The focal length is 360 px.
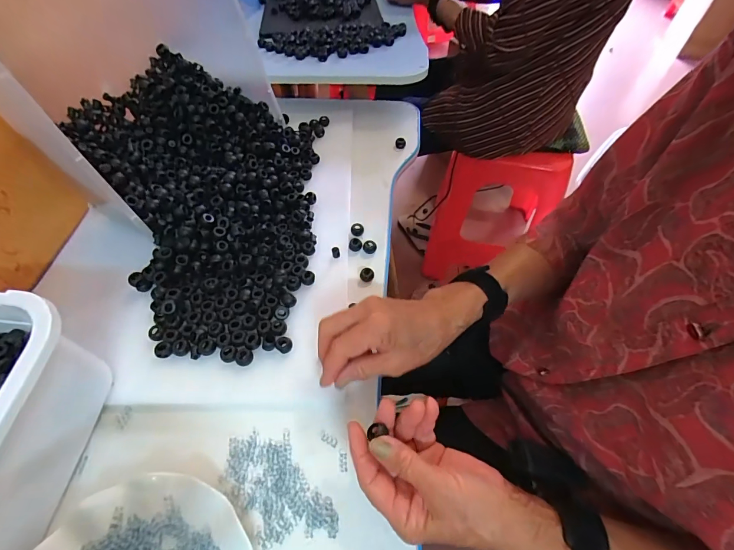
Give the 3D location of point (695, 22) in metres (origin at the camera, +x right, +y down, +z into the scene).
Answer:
(1.733, -1.333, 1.896)

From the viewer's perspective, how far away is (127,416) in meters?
0.362

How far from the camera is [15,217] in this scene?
43.5cm

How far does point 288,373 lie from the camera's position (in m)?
0.377

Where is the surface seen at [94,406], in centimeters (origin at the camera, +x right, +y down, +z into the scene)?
(-26.5, 12.8, 35.0)

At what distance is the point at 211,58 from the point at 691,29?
2505 mm

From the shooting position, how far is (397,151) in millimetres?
599

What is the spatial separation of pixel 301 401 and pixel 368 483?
0.113 meters

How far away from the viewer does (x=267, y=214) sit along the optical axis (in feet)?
1.595

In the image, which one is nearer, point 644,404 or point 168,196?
point 644,404

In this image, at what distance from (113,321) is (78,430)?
0.129 metres

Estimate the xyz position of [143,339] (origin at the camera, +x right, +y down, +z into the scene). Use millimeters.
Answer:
(-246, 71, 396)

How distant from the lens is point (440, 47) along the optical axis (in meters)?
2.055

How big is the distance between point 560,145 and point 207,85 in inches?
30.17

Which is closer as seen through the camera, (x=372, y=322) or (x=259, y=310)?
(x=372, y=322)

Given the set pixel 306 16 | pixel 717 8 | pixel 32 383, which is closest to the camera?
pixel 32 383

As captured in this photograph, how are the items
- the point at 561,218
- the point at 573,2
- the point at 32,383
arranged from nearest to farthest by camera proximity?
the point at 32,383, the point at 561,218, the point at 573,2

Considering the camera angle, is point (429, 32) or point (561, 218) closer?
point (561, 218)

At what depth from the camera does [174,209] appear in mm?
436

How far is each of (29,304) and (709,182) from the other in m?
0.510

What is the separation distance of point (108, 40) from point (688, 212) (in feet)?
2.560

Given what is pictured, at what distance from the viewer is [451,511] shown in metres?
0.255

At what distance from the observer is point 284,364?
38.1 centimetres
